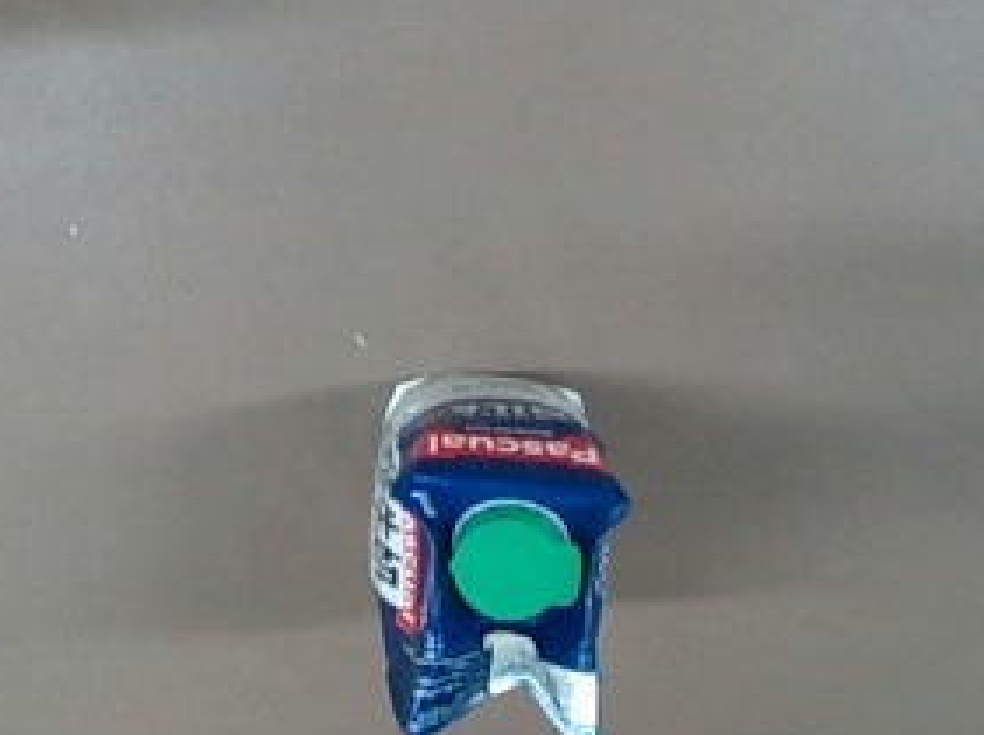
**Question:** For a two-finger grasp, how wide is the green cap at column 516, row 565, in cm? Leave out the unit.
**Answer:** 3

